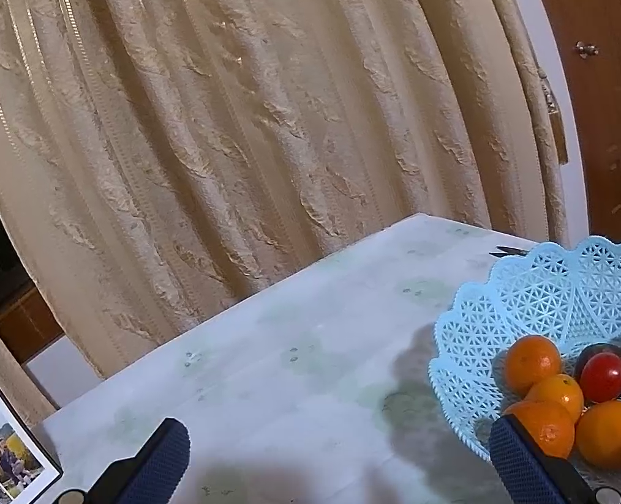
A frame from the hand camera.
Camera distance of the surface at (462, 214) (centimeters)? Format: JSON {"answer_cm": 83.6}
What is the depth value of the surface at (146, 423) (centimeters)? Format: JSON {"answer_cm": 34.7}
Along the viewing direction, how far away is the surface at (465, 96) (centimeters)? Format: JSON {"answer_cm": 77.8}
